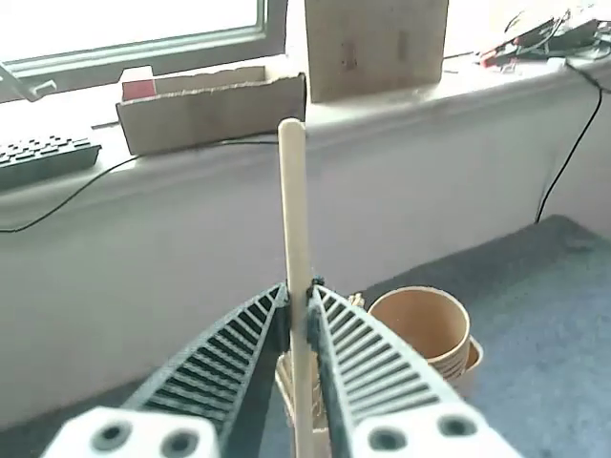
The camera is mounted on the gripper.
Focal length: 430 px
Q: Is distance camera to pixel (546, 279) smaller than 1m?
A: Yes
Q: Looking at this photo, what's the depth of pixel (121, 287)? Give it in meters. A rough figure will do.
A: Roughly 0.49m
